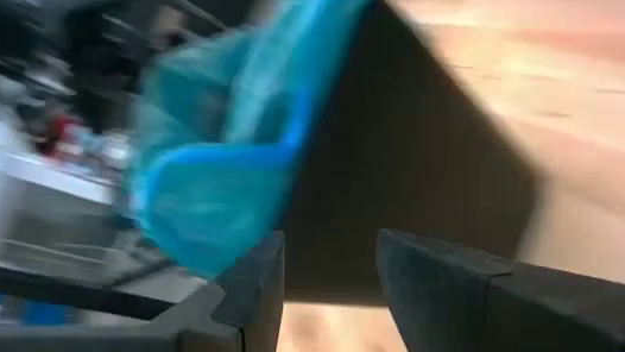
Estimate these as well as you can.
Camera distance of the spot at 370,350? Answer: roughly 41.6 cm
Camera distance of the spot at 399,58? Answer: roughly 19.8 cm
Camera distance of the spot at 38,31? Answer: roughly 34.1 cm
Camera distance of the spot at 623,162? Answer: roughly 28.8 cm
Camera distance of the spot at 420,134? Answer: roughly 21.2 cm
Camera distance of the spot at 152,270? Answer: roughly 70.1 cm
